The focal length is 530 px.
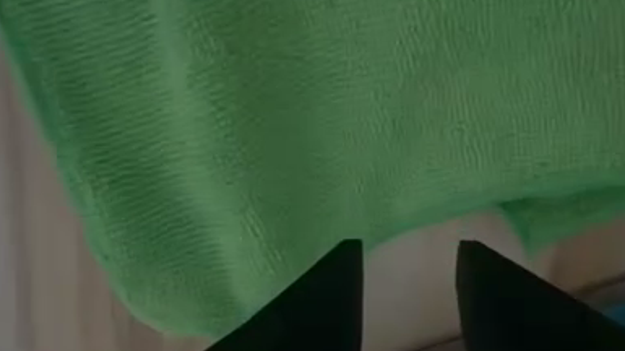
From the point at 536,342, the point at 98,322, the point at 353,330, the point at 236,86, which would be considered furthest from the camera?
the point at 98,322

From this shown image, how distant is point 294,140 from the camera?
13.5 cm

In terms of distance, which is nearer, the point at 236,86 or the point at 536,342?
the point at 536,342

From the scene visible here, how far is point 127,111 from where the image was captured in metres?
0.13

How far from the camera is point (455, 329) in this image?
0.17 metres

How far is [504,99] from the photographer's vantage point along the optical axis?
0.422 ft

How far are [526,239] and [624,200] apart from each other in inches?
1.22

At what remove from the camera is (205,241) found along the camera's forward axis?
0.14m

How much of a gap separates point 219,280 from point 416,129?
67 millimetres

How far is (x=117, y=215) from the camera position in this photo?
0.14 meters

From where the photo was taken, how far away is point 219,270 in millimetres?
145

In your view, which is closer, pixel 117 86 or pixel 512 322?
pixel 512 322

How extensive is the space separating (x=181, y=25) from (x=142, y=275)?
0.07 metres

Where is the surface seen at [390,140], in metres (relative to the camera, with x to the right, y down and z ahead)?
(0.021, -0.009, 0.136)

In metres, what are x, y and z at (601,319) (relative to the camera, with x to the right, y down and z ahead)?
(0.039, 0.020, 0.067)

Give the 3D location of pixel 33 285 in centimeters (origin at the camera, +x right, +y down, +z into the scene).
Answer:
(-8.1, 3.2, 16.3)

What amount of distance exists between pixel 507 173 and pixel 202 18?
0.283 feet

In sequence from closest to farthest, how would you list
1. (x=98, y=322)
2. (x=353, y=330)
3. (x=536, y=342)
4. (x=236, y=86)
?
(x=536, y=342) → (x=353, y=330) → (x=236, y=86) → (x=98, y=322)

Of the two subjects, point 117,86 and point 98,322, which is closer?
point 117,86

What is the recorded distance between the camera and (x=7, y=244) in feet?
0.52

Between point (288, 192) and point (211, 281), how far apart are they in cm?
3.3

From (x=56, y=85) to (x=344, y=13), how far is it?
0.07 meters

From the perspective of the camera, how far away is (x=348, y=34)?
12.6 centimetres
